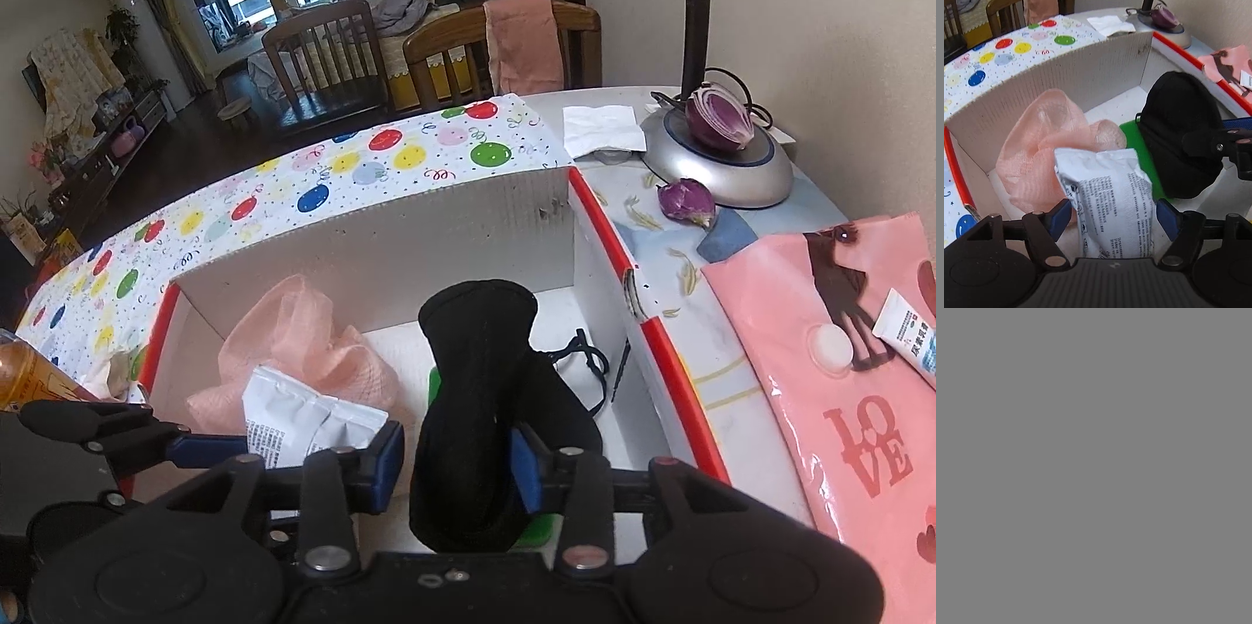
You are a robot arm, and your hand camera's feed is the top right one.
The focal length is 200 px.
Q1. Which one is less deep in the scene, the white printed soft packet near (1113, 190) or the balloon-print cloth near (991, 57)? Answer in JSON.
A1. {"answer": "white printed soft packet"}

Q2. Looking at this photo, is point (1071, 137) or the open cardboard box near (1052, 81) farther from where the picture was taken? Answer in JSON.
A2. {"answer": "open cardboard box near (1052, 81)"}

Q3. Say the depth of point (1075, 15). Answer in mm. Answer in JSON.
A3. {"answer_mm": 439}

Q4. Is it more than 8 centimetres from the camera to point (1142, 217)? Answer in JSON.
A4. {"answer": true}

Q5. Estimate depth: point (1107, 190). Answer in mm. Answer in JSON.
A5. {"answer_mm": 126}

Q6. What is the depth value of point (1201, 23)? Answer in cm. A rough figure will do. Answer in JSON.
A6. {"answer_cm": 43}

